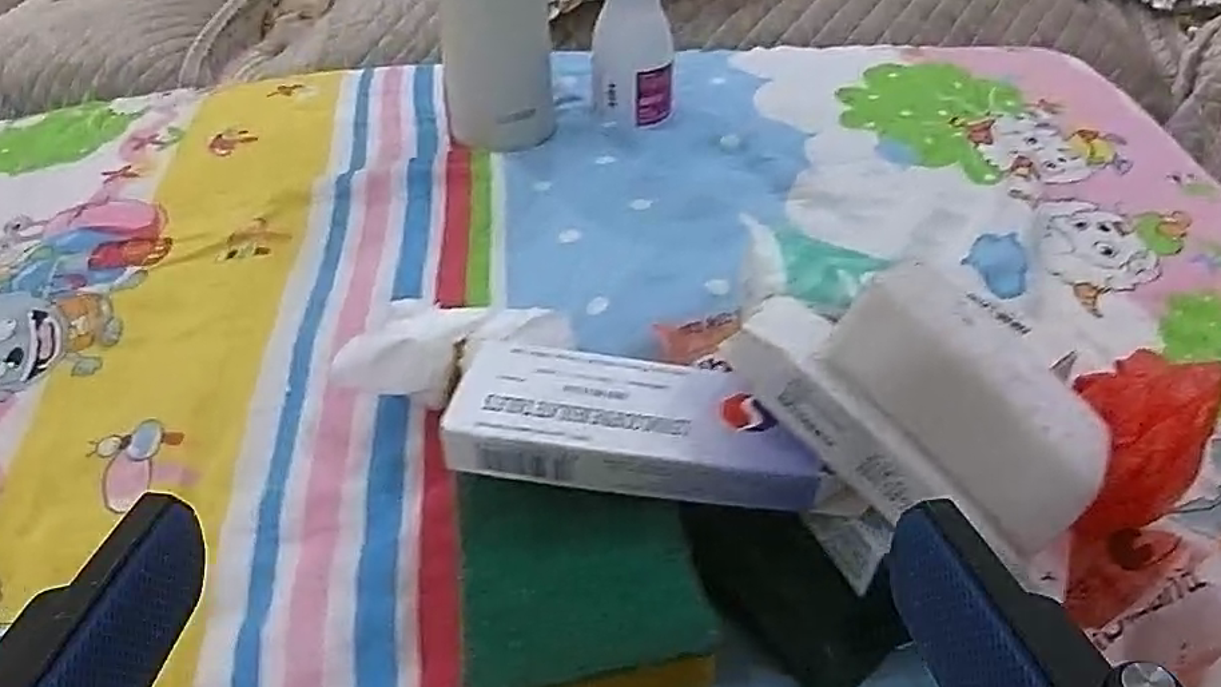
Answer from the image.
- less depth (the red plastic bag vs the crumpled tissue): The red plastic bag
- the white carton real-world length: 4.2 inches
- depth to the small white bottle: 18.2 inches
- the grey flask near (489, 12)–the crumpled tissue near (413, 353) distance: 8.7 inches
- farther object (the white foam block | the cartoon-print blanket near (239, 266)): The cartoon-print blanket
